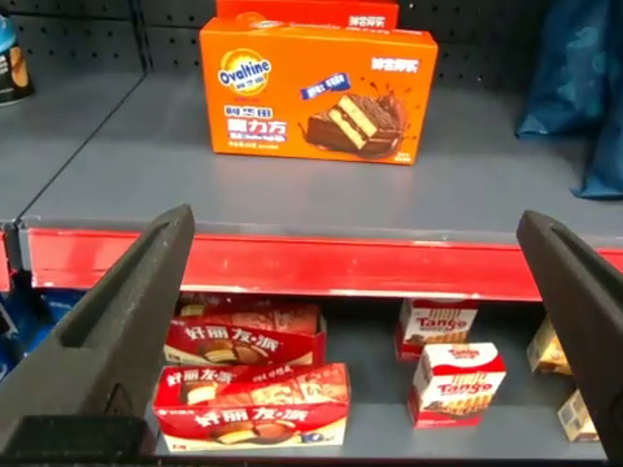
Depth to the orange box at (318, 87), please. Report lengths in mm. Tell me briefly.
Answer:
It's 335 millimetres away.
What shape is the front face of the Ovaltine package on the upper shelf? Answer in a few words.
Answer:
A wide rectangle
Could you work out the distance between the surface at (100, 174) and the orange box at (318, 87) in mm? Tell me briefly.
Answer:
Roughly 179 millimetres in a straight line.
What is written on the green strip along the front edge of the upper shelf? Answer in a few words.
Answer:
The strip is red, with no visible writing
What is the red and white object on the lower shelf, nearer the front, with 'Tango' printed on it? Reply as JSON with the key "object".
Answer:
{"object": "a small box of Tango wafer snacks"}
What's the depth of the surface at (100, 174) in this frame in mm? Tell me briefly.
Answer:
Close to 326 millimetres.
